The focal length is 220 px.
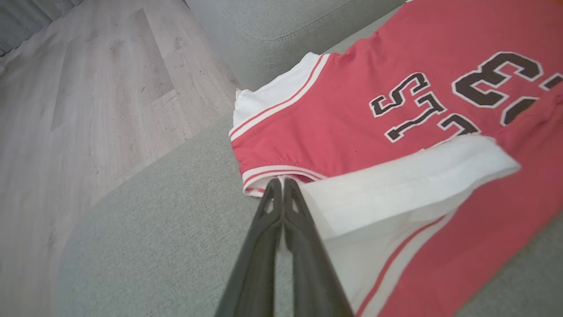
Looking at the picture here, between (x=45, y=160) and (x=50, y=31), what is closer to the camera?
(x=45, y=160)

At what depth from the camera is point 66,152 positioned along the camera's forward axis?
96.3 centimetres

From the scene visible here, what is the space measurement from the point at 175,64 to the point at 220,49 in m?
0.585

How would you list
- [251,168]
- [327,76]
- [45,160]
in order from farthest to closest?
1. [45,160]
2. [327,76]
3. [251,168]

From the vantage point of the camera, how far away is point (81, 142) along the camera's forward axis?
965 millimetres

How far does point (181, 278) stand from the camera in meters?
0.186

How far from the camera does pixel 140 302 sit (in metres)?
0.188

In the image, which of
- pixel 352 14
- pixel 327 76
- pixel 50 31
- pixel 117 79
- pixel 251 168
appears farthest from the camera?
pixel 50 31

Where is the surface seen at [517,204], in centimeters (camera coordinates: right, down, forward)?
(15.9, 2.5, 13.6)

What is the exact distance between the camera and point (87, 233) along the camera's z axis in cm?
25.8

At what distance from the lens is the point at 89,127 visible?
1000mm

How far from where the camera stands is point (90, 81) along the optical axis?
48.35 inches

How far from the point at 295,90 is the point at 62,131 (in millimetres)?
1400

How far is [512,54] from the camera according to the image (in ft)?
0.617

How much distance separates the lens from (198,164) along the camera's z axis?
25.0cm

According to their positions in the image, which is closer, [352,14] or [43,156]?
[352,14]

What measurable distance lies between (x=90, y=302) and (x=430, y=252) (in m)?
0.311

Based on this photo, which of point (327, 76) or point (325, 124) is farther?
point (327, 76)

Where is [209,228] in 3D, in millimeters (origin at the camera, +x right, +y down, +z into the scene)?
(-67, 57, 201)

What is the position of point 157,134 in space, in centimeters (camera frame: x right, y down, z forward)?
(-49.6, -13.6, 85.7)

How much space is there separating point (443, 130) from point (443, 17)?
171 millimetres

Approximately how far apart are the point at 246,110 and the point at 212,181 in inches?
3.93

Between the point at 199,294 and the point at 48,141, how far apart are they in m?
1.450
